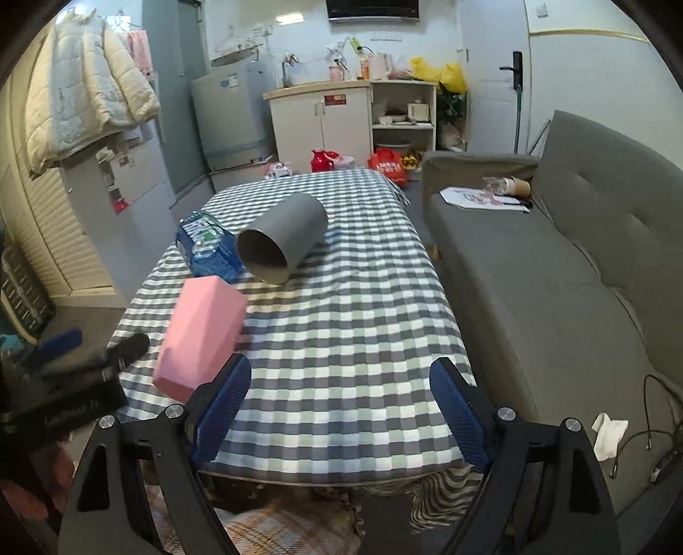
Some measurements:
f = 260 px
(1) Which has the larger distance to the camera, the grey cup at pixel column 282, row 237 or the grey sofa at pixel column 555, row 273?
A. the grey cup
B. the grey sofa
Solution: B
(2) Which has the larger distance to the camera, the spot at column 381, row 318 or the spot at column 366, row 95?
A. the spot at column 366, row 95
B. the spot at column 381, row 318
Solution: A
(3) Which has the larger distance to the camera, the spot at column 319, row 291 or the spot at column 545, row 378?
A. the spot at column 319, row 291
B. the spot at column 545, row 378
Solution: B
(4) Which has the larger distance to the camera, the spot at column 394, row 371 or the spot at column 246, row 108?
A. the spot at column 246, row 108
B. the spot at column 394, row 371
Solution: A
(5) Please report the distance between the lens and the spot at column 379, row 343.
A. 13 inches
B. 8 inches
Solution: B
